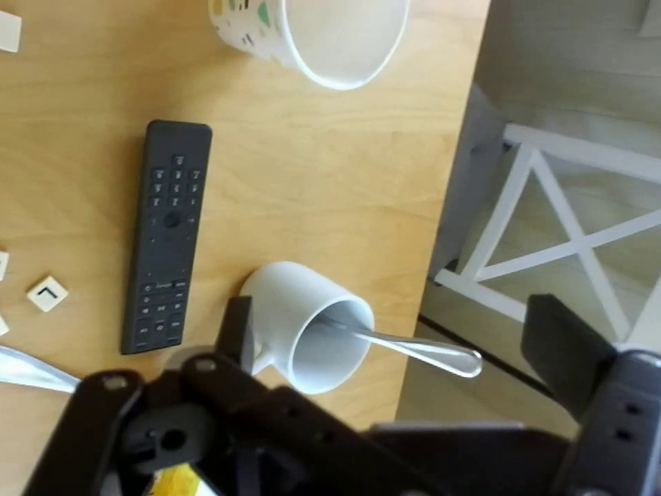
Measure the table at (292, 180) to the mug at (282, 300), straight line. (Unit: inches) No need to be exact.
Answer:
4
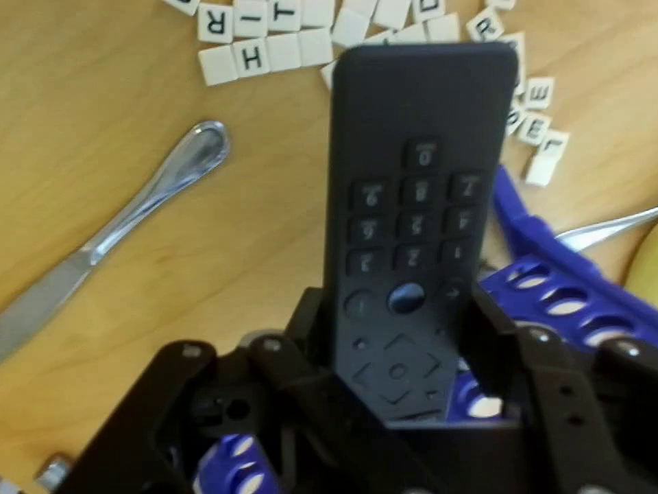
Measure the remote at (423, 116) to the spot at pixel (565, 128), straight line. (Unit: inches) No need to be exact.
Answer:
11
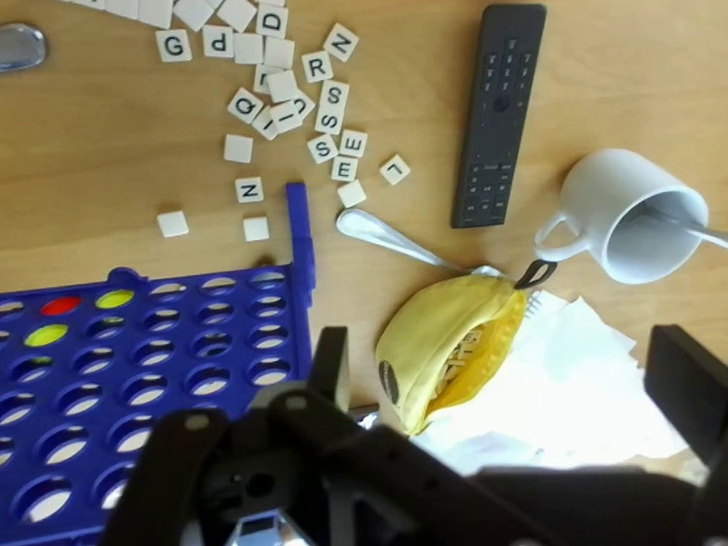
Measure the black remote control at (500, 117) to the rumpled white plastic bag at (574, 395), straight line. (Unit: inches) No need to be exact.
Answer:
15
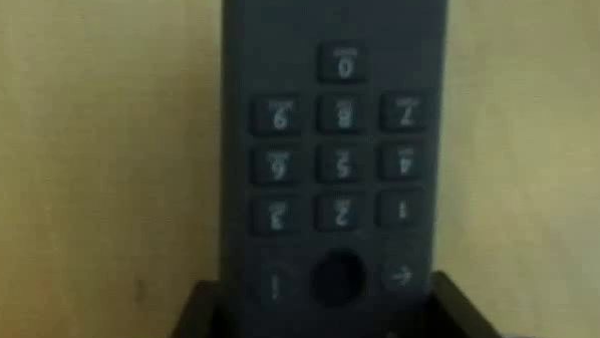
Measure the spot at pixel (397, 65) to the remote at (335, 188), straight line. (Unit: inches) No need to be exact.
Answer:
1
